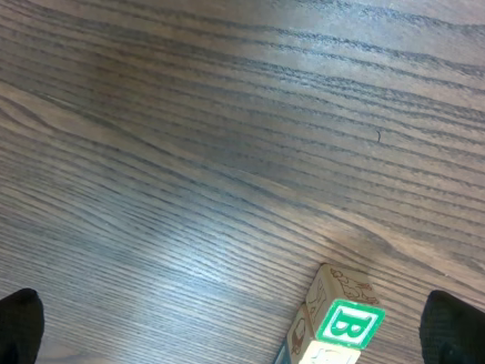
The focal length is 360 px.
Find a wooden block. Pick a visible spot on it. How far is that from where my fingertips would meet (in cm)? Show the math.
Where the fingertips would meet: pixel (223, 310), depth ≈ 9.5 cm
Wooden block: pixel (344, 316), depth ≈ 18.8 cm
Forward = object depth - fingertip depth = 18.8 - 9.5 = 9.3 cm
Right of the fingertips ≈ 6.2 cm
Down from the fingertips ≈ 3.6 cm
Total distance = √(forward² + right² + down²) = √(9.3² + 6.2² + 3.6²) = 11.7 cm
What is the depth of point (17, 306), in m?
0.081
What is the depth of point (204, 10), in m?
0.159
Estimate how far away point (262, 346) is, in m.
0.238
